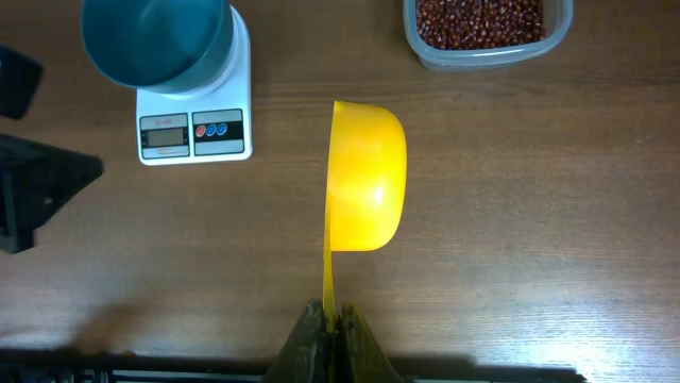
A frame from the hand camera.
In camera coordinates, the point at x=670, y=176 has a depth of 0.378 metres.
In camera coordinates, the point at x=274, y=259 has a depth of 0.429 metres.
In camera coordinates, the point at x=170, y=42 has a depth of 0.435 metres.
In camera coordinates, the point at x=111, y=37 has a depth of 0.405 metres.
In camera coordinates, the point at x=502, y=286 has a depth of 0.391 metres.
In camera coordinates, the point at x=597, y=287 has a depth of 0.378 metres.
